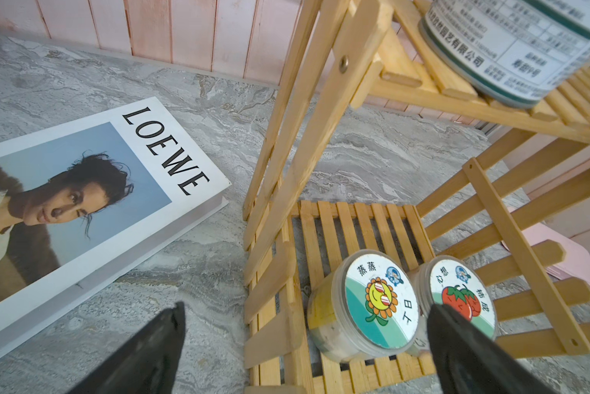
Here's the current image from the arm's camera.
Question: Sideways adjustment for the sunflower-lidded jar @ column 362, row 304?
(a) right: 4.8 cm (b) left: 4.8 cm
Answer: a

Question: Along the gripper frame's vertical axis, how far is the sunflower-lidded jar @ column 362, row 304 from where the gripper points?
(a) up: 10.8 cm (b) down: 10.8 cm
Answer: b

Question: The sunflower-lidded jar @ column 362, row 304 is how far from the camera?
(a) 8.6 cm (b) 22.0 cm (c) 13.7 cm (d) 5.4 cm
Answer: b

